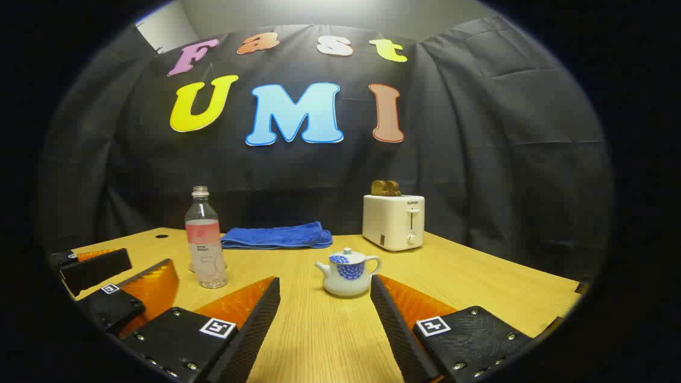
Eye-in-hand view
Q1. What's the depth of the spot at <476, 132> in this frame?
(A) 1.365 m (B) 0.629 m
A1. B

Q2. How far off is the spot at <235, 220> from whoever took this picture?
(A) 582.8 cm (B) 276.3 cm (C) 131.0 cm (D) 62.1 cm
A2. D

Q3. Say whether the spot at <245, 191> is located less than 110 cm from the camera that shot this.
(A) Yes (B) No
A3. A

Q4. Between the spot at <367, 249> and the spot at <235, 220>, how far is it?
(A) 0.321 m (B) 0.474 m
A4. B

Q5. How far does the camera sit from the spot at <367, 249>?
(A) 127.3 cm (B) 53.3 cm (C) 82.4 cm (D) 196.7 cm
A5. B

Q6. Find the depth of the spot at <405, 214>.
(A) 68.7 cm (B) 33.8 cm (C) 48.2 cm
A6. C

